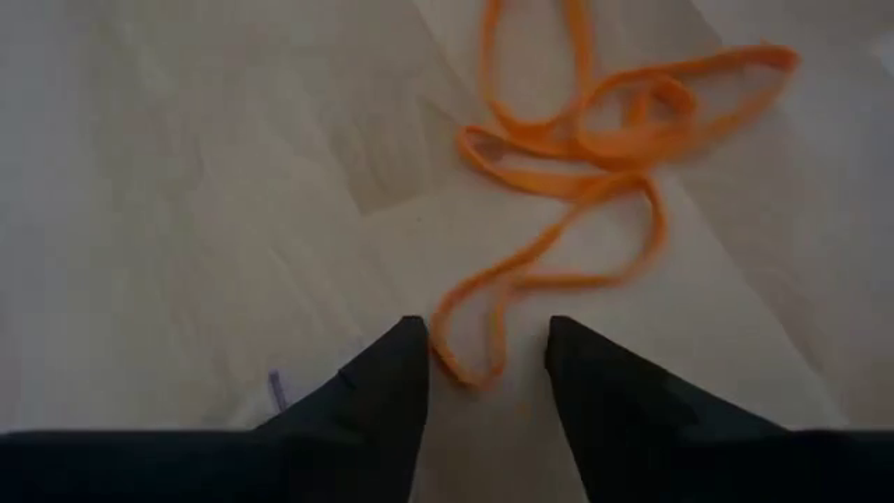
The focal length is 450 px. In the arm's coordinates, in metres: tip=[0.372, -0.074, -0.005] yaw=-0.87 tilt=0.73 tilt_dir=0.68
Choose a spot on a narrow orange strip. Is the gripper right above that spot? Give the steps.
Narrow orange strip: pixel (625, 151)
Going straight down, the gripper lands at: (491, 333)
Error right in the picture ≈ 0.038 m
Error up in the picture ≈ 0.049 m
Picture right, in the arm's axes = (cos(yaw), sin(yaw)) = (cos(-0.87), sin(-0.87)) = (0.645, -0.764)
Picture up, in the arm's axes = (-sin(yaw), cos(yaw)) = (0.764, 0.645)
Move = error right × picture right + error up × picture up = 0.038 × (0.645, -0.764) + 0.049 × (0.764, 0.645) = (0.062, 0.003) m
Goal = tip + move = (0.372, -0.074) + (0.062, 0.003) = (0.434, -0.071) m
Length of the move = √(0.062² + 0.003²) = 0.062 m
Lined up (within 0.02 m)? 0.062 ≥ 0.02, so no
